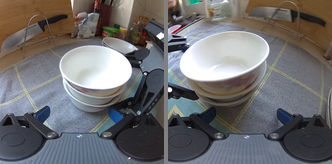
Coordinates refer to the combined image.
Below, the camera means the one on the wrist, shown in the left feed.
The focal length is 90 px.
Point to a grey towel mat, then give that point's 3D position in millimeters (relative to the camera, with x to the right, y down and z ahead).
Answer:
(21,80), at (-160, -4, 213)

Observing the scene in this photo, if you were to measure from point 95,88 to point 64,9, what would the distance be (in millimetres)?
404

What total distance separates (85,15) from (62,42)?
23.6cm

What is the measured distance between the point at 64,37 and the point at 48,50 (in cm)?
17.8

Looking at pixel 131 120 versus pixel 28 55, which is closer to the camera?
pixel 131 120

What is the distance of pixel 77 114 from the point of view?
0.172m

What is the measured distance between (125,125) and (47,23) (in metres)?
0.374

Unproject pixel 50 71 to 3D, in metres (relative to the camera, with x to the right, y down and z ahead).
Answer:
(-0.087, -0.030, 0.251)

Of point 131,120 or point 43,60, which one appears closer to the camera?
point 131,120

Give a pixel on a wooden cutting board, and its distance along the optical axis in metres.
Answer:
(32, 18), 0.257 metres

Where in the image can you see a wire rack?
[36,36]

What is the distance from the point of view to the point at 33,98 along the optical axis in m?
0.183

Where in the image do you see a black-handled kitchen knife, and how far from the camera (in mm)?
[30,32], 271 mm

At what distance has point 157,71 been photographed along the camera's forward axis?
0.403ft

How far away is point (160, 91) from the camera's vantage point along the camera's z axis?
10.3 cm

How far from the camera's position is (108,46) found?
0.327 metres

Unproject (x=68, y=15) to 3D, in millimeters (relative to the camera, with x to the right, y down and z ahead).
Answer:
(-58, -299, 345)

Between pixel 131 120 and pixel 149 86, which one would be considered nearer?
pixel 131 120

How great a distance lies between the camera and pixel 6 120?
0.211ft

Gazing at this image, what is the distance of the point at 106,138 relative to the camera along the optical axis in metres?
0.053

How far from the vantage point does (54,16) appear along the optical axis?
11.59 inches

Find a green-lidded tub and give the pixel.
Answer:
(110,32)
